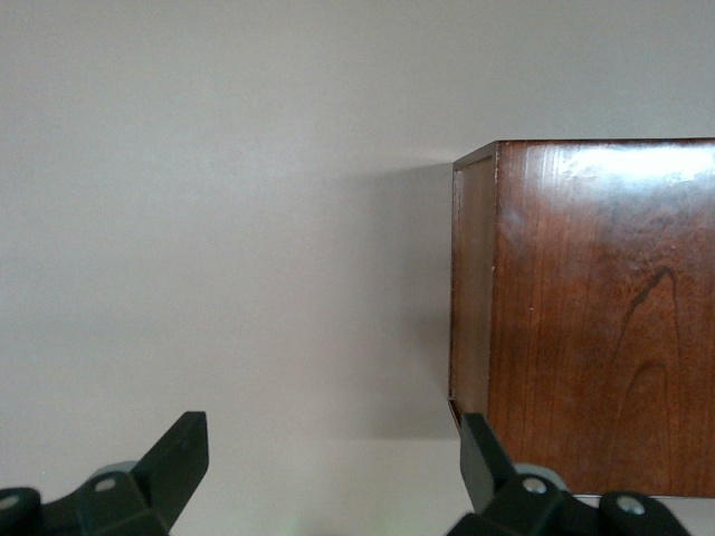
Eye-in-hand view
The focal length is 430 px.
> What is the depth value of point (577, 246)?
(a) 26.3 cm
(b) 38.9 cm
(b)
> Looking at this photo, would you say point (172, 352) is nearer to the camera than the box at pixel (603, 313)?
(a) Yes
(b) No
(b)
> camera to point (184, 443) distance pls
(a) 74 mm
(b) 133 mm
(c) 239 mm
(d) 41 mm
(b)
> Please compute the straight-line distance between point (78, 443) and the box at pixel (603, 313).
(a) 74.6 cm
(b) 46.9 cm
(a)
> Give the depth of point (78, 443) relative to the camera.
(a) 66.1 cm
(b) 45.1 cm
(a)
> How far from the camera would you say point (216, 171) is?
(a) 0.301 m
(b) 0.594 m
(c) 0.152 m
(b)
